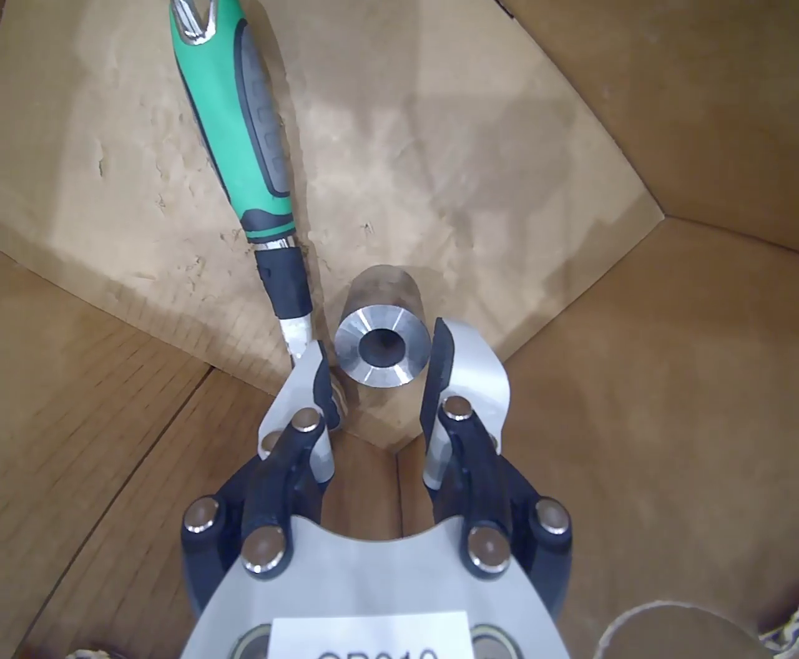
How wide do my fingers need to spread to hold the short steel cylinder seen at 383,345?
3.6 cm.
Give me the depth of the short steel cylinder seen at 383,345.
12.7 cm.
